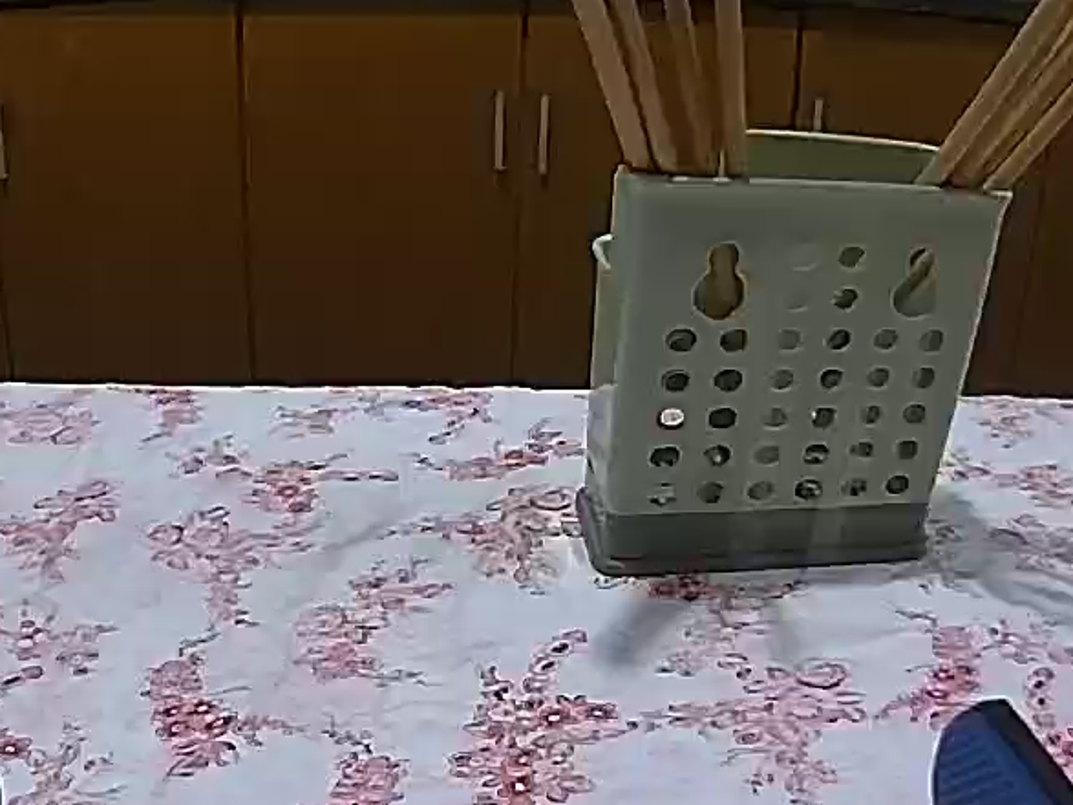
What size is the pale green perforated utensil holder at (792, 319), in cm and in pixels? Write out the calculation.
Physical size ≈ 15.5 cm
Edge pixels: (777, 568), (807, 134)
Size in pixels = √((807 − 777)² + (568 − 134)²) = 435 px
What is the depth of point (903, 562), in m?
0.39
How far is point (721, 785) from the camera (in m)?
0.29
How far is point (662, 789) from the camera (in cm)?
28.8
